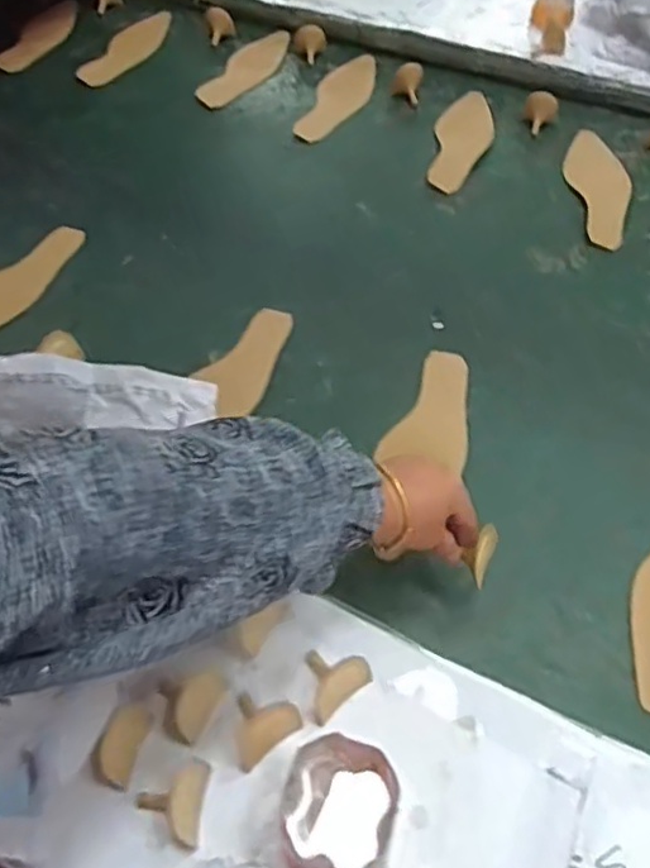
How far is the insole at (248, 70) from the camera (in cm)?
114.9
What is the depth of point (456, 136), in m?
1.034
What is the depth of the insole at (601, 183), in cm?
98.0
